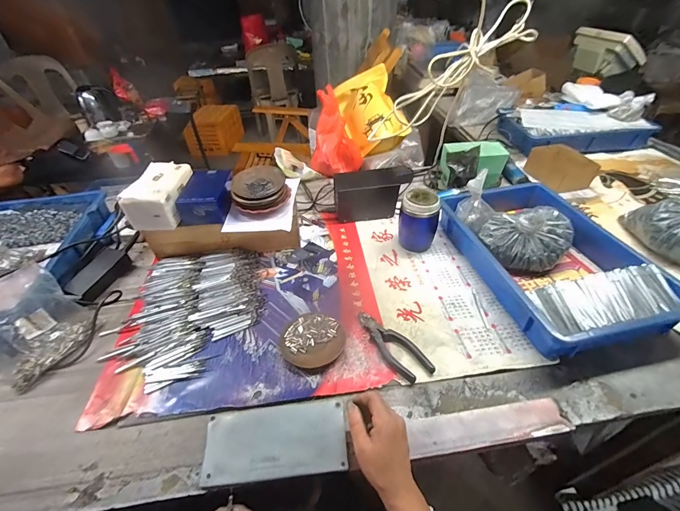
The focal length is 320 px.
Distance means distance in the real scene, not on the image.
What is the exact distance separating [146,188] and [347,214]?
1.477 feet

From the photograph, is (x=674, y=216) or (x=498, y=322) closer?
(x=498, y=322)

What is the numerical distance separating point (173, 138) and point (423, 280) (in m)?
1.863

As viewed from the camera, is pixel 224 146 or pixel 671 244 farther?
pixel 224 146

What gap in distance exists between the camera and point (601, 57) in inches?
47.46

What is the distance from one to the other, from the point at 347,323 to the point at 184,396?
297 mm

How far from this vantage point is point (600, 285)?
22.03 inches

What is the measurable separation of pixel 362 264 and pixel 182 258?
41.1 cm

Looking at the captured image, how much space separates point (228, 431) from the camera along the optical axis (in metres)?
0.467

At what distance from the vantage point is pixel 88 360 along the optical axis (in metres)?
0.572

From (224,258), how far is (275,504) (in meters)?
0.533

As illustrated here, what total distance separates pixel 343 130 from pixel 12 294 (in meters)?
0.821

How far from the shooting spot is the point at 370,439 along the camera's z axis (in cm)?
41.0

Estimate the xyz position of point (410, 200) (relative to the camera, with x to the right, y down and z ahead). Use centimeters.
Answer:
(15.0, -11.7, 68.4)

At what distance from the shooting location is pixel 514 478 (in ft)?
2.974

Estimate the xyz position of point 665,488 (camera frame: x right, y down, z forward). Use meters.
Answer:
(0.859, 0.614, 0.845)

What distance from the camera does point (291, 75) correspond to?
2.285 metres

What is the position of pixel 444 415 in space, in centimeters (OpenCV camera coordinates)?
(15.7, 24.0, 48.2)

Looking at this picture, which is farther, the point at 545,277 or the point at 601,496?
the point at 601,496

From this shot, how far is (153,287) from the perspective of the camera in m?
0.642

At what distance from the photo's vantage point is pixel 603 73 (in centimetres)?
122.5

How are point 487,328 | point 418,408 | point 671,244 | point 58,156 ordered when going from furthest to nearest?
point 58,156 > point 671,244 > point 487,328 > point 418,408

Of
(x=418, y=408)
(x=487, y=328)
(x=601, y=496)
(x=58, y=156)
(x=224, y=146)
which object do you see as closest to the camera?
(x=418, y=408)
